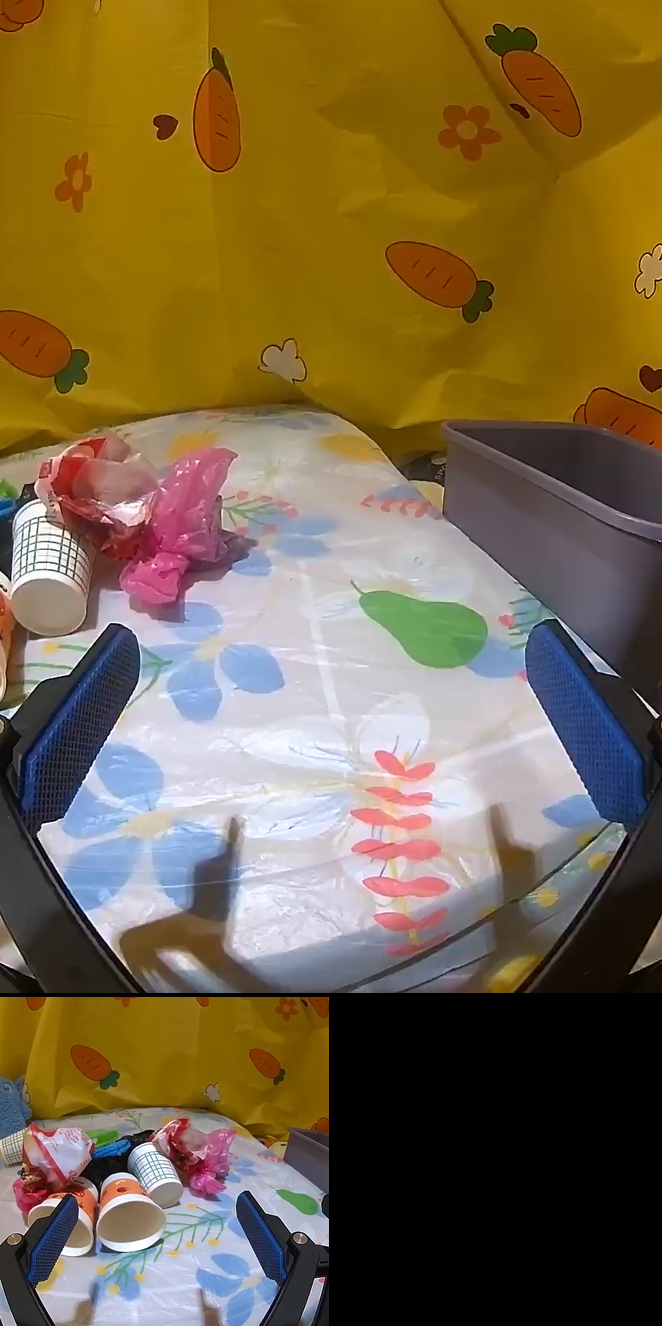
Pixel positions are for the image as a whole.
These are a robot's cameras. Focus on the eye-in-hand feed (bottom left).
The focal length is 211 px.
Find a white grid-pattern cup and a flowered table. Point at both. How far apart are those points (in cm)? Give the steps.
White grid-pattern cup: pixel (157, 1174), depth ≈ 26.4 cm
Flowered table: pixel (160, 1293), depth ≈ 16.1 cm
Difference in the image plane ≈ 10.3 cm
Depth difference = 26.4 - 16.1 = 10.3 cm
Straight-line distance = √(difference in the image plane² + depth difference²) = √(10.3² + 10.3²) = 14.6 cm
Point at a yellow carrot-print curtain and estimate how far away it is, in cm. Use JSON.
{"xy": [160, 1023], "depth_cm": 47.1}
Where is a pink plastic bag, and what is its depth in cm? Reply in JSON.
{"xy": [210, 1161], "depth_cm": 31.4}
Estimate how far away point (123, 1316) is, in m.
0.135
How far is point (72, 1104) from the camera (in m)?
0.519
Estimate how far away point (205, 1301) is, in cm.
15.2
